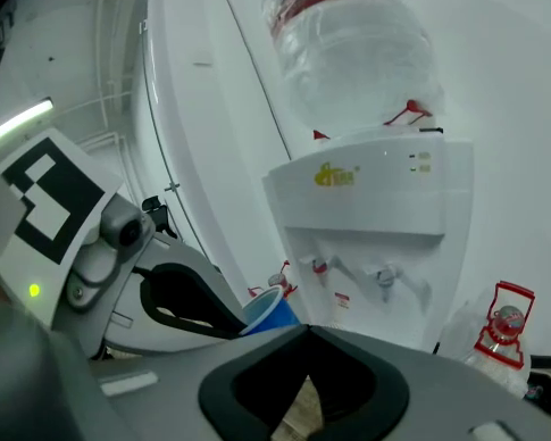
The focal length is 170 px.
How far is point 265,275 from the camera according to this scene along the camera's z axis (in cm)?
84.4

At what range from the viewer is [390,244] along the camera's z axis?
20.2 cm

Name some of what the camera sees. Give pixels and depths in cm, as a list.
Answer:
- taps (385,279): 17.8 cm

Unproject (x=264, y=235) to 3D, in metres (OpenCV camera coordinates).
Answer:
(-0.056, 0.073, 0.838)

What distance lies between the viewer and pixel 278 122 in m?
0.55

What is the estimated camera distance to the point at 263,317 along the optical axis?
124mm

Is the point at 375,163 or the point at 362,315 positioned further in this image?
the point at 362,315

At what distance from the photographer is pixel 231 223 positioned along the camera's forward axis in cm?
74.7

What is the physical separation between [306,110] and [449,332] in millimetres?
621

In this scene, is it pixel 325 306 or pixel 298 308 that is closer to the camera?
pixel 325 306

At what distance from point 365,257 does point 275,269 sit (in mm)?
685

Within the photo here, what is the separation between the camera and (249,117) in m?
0.63

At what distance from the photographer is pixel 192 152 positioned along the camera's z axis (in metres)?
0.65

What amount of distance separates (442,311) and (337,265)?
0.615ft

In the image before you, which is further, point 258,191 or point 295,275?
point 258,191

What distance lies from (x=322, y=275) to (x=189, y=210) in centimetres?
59.3

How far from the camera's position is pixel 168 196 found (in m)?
2.30

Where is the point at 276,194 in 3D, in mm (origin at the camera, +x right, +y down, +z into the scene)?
(1, -42, 286)
